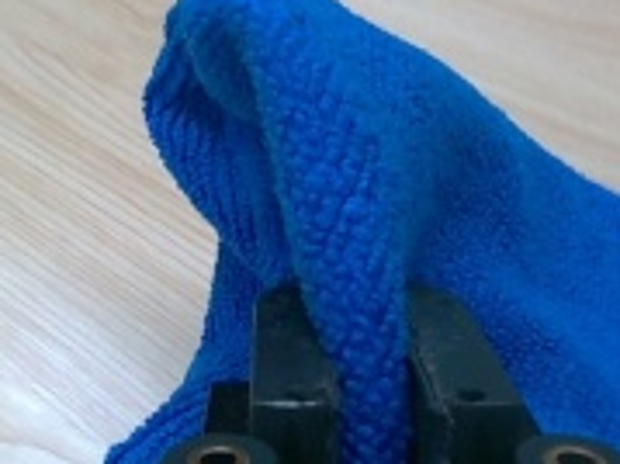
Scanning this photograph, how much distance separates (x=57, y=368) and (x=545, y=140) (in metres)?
0.158

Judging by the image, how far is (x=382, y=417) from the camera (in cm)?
8.5

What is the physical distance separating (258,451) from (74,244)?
0.154m

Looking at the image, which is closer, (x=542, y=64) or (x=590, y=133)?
(x=590, y=133)

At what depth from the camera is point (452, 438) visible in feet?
0.243

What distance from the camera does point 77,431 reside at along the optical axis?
0.173 meters

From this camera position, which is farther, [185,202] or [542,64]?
[542,64]

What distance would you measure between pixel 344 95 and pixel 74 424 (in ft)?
0.382

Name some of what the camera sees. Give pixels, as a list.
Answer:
- cloth (600,296)

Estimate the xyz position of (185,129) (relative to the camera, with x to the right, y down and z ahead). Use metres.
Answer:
(-0.021, -0.017, 0.131)

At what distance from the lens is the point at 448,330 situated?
9.2cm

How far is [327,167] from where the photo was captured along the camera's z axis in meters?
0.095

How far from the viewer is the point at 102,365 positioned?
0.607 ft

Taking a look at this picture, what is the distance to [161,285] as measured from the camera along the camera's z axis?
0.201 meters

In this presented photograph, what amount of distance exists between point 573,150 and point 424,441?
0.572 ft

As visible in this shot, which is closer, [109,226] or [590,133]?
[109,226]

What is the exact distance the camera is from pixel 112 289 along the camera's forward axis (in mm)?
200

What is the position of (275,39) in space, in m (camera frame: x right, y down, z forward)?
(-0.005, -0.025, 0.100)
